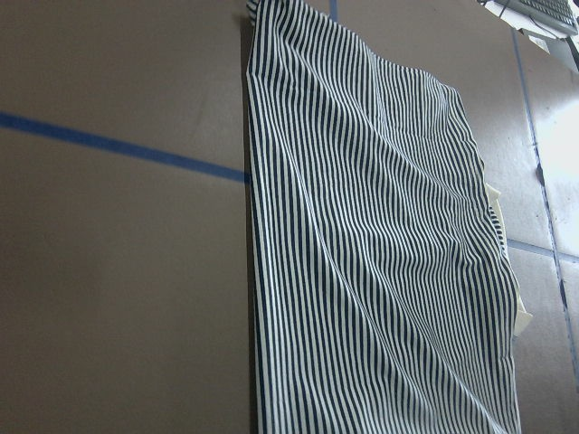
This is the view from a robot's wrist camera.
Would you say the spot at (563, 147) is behind the spot at (240, 357), depth-wise, from the camera's view? Return a boolean. True
Find the depth of the spot at (164, 419). No need to be exact. 0.26 metres.
In this picture, how far from the camera is the spot at (203, 183)? No need to be exact. 0.32 metres.
How far is the spot at (552, 360) from me, looking through this camera? No need to be exact. 0.52 metres.
Work out how far the spot at (352, 51) is from the camera's viewpoint. No need to be exact. 0.43 metres.
